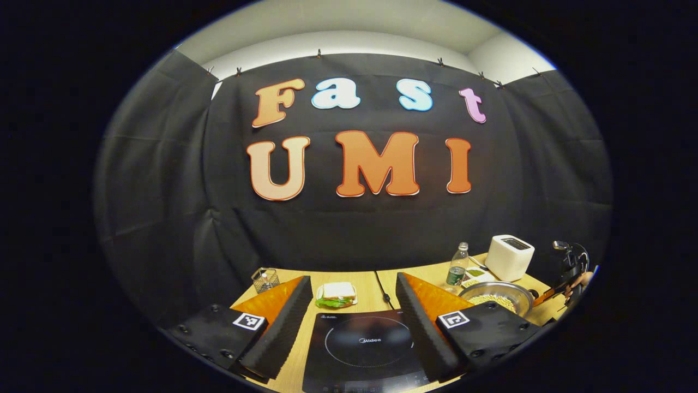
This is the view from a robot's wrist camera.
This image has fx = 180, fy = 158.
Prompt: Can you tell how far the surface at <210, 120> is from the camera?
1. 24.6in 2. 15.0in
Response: 1

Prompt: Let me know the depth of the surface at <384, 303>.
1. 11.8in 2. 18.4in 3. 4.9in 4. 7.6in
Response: 2

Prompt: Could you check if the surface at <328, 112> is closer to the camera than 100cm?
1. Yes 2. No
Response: 1

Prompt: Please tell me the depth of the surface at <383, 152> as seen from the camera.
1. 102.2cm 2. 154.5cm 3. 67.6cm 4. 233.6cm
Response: 3

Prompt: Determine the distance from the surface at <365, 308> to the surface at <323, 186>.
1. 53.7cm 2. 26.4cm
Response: 1

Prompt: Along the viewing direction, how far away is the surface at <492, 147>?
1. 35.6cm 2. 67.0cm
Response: 2

